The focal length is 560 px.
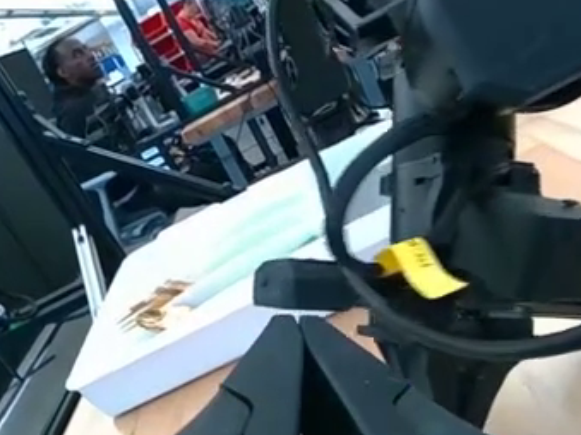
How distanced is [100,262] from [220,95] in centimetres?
157.3

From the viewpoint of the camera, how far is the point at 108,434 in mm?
461

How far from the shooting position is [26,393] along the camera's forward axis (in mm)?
2699

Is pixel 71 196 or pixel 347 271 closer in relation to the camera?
pixel 347 271

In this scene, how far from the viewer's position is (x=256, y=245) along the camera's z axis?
0.593m

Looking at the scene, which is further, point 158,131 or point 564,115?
point 158,131

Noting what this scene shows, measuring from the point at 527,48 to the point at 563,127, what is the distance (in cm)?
42.6

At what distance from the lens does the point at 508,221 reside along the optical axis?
0.709ft

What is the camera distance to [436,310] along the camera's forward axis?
247mm

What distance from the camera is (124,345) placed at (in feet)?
1.838

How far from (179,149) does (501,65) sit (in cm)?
205.9

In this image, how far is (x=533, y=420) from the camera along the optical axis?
287mm

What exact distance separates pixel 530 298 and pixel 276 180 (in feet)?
1.766

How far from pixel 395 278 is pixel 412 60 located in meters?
0.090

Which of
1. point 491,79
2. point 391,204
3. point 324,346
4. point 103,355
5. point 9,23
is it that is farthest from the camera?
point 9,23

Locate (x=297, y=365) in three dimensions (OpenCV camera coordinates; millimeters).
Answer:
(1, 21, 81)

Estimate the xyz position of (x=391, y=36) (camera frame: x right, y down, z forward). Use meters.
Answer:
(0.045, -0.082, 0.264)

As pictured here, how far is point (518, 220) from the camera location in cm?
21.2

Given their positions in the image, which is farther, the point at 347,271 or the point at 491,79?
the point at 347,271

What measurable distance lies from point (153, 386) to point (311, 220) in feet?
0.712

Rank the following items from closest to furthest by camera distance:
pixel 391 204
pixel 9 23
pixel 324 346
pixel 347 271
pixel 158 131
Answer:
1. pixel 324 346
2. pixel 347 271
3. pixel 391 204
4. pixel 158 131
5. pixel 9 23

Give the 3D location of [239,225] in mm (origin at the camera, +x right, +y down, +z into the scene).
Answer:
(-63, 10, 670)

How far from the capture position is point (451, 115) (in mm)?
231
